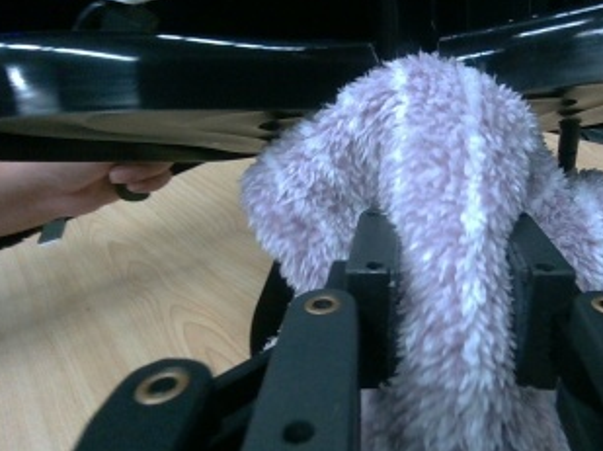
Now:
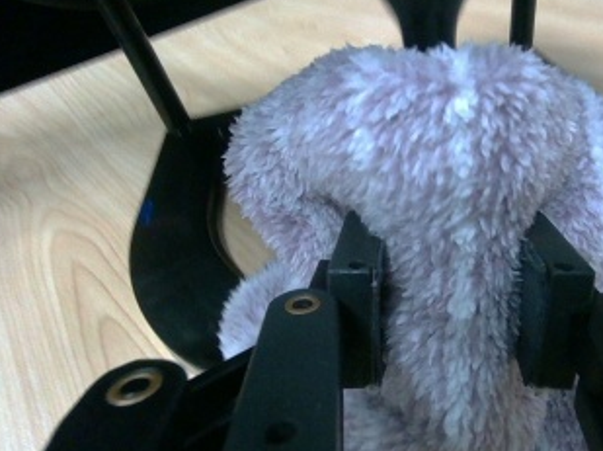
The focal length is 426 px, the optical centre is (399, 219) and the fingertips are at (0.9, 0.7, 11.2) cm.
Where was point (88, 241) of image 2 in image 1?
[213, 331]
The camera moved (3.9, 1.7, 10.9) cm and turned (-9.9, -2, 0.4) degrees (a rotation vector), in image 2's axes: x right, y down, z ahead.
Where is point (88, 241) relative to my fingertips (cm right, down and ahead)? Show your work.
Same point in image 1: (213, 331)
Lens distortion: small
Without the rotation = (213, 331) rotated by (9.9, 2, -0.4) degrees = (236, 255)
Disparity in x = 236 - 88 = 148 px
Pixels from centre = 236 - 399 = -163 px
Depth = (focal length * move right - pixels from centre * move ahead) / disparity = (426 * 3.9 - (-163) * 10.9) / 148 = (1661.4 - (-1776.7)) / 148 = 3438.1 / 148 = 23.2 cm
Right of the camera ~ -17.1 cm
Down from the camera ~ 1.2 cm
Offset = (right, down, depth) - fingertips = (-17.1, 1.2, 23.2) - (0.9, 0.7, 11.2) = (-18.0, 0.5, 12.0) cm
Would closing now pinch that exact spot? no
